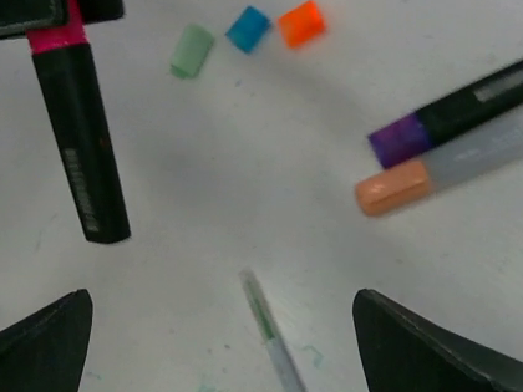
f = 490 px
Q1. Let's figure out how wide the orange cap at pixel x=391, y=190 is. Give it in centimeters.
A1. 2.4 cm.

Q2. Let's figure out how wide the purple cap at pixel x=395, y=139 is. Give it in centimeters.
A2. 3.3 cm.

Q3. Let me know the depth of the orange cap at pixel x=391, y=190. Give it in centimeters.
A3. 29.8 cm.

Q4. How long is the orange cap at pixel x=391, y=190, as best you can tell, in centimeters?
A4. 4.5 cm.

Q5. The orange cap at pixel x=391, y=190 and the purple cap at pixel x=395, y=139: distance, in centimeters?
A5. 3.4 cm.

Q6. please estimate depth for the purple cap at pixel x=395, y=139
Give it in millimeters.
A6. 305 mm.

